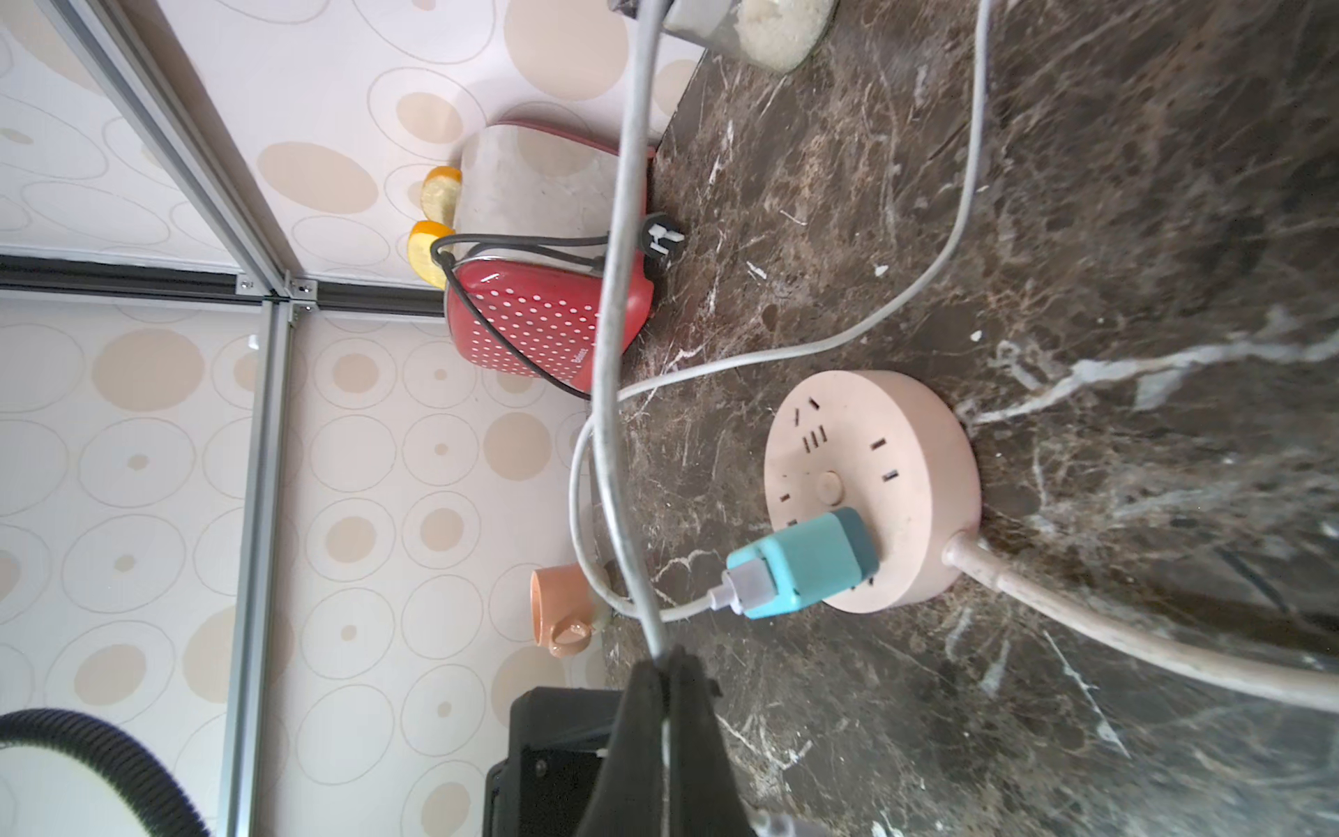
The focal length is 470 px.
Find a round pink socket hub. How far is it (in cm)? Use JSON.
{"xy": [867, 440], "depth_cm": 19.4}
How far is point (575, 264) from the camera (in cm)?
42.8
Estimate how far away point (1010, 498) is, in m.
0.171
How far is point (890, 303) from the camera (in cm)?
21.4
